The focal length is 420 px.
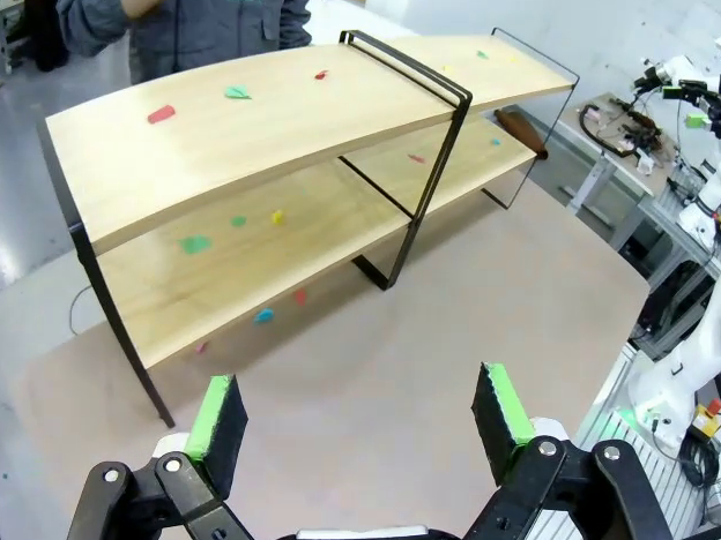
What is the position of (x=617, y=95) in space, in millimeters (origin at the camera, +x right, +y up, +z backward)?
(2044, 1398, -2701)

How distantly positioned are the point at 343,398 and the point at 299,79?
0.410m

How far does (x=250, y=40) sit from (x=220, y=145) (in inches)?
24.81

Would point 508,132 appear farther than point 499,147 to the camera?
Yes

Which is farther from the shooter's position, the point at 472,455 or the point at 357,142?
the point at 472,455

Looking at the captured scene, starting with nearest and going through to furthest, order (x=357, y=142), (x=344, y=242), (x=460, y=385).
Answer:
(x=357, y=142), (x=344, y=242), (x=460, y=385)

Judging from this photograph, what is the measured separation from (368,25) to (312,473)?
1816 millimetres

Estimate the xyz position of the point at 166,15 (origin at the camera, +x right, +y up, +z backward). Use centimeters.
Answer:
(-37.4, 49.5, -64.7)

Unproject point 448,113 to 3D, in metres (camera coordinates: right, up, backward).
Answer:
(0.098, 0.174, -0.439)

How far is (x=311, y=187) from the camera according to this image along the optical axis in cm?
58.2

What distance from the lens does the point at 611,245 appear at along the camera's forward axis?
178.2 cm

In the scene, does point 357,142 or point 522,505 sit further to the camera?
point 357,142

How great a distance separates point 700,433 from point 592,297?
1.605 feet

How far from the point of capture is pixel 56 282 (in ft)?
4.980

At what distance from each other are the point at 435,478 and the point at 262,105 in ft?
1.616

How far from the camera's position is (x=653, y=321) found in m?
1.829

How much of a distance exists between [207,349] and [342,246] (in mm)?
245

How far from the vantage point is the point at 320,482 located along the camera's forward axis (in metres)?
0.476

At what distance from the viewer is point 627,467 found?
7.9cm

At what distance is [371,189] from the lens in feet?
1.985

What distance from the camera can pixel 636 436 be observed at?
2.457 ft

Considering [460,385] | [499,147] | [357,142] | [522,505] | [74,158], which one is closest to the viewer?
[522,505]

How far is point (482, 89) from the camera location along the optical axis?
51.1 centimetres
